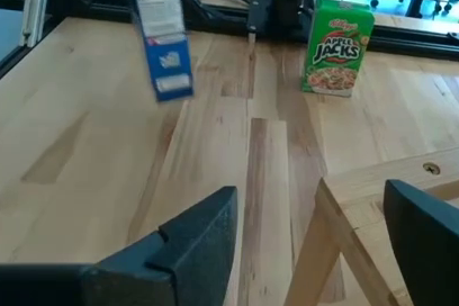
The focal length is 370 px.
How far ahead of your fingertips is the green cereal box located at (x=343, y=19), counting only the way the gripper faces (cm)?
37.7 centimetres

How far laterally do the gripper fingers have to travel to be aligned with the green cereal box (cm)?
right: 6.8 centimetres

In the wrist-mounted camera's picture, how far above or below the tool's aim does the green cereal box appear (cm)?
up: 2.7 centimetres

